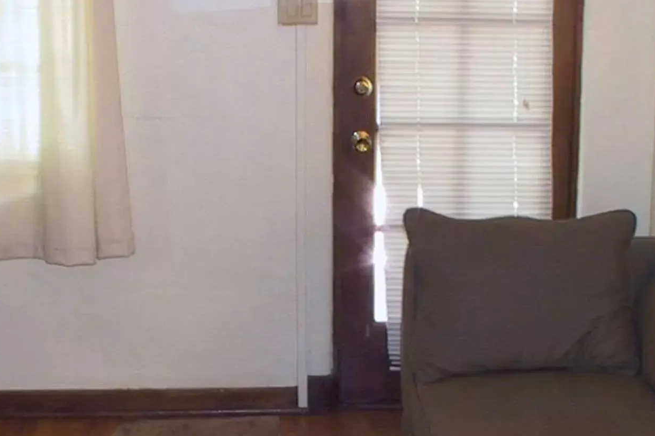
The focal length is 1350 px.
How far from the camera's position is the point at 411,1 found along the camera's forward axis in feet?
14.1

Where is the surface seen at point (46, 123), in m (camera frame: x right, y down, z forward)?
(-0.85, -0.29, 4.15)

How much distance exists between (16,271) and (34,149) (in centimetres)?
45

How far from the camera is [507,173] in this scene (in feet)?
14.5

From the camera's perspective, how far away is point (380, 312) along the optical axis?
14.6ft

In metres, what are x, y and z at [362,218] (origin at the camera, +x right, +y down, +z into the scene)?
(0.11, 0.00, 4.39)

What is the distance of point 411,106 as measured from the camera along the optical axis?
4.35m

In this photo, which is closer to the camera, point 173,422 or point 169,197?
point 173,422

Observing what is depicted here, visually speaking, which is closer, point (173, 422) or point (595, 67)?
point (173, 422)

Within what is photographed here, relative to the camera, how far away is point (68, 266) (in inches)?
169

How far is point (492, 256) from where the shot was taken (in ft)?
11.1

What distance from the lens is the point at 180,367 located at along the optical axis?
4.49m

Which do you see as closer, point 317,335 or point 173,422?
point 173,422

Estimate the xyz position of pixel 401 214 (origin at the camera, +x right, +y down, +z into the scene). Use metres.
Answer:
(0.24, -0.01, 4.41)

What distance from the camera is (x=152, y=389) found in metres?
4.49

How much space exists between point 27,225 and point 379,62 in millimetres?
1218

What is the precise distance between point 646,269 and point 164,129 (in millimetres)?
1634

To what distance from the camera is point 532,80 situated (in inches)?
173

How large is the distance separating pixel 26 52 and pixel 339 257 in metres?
1.17

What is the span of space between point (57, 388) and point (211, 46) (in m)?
1.24

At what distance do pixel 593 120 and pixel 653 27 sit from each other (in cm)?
35
